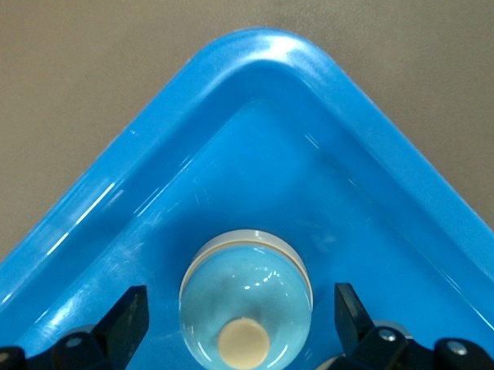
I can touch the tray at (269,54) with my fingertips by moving one centimetre right, eleven centimetres up and four centimetres back.
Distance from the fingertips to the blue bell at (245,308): five centimetres.
